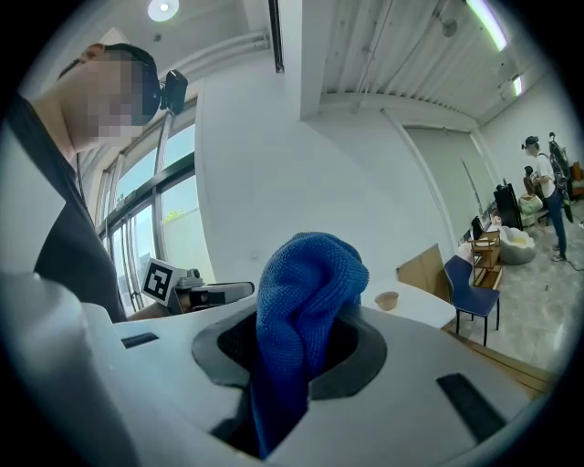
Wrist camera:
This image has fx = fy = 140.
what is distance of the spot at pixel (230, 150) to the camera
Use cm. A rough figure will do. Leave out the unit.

115

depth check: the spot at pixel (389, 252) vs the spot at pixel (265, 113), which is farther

spot at pixel (265, 113)

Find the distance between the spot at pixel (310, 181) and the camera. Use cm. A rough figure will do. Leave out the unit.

110

